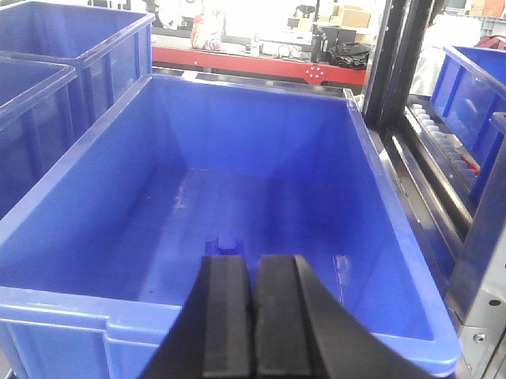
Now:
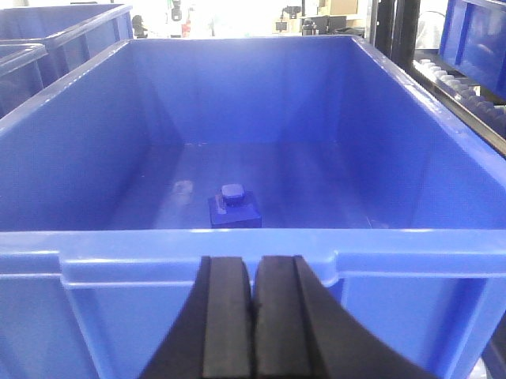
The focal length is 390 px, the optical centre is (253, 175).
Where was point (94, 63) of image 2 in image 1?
[122, 106]
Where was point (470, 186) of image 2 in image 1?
[403, 286]
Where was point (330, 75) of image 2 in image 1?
[324, 129]
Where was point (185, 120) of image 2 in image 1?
[191, 149]
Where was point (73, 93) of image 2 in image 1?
[104, 140]
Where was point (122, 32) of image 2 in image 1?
[141, 43]
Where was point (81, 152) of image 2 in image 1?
[104, 189]
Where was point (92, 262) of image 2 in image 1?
[127, 329]
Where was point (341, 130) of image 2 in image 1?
[327, 178]
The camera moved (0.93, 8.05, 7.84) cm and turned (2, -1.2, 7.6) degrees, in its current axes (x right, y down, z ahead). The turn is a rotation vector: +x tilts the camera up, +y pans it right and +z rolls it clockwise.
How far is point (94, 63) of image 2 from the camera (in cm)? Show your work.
In image 1: (122, 106)
Lens distortion: small
With the camera's turn undone = (122, 106) rotated by (-2, 1.2, -7.6) degrees = (125, 137)
Shift in y = 137 - 63 = 74 px
Pixels from centre = 137 - 175 = -38 px
Depth = (focal length * move down - pixels from centre * move ahead) / shift = (390 * 8.05 - (-38) * 7.84) / 74 = (3139.5 - (-297.92)) / 74 = 3437.42 / 74 = 46.5 cm
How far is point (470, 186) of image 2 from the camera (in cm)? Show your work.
In image 1: (403, 286)
Lens distortion: small
With the camera's turn undone = (403, 286) rotated by (-2, 1.2, -7.6) degrees = (429, 280)
Shift in y = 280 - 186 = 94 px
Pixels from centre = 280 - 175 = 105 px
Depth = (focal length * move down - pixels from centre * move ahead) / shift = (390 * 8.05 - 105 * 7.84) / 94 = (3139.5 - 823.2) / 94 = 2316.3 / 94 = 24.6 cm
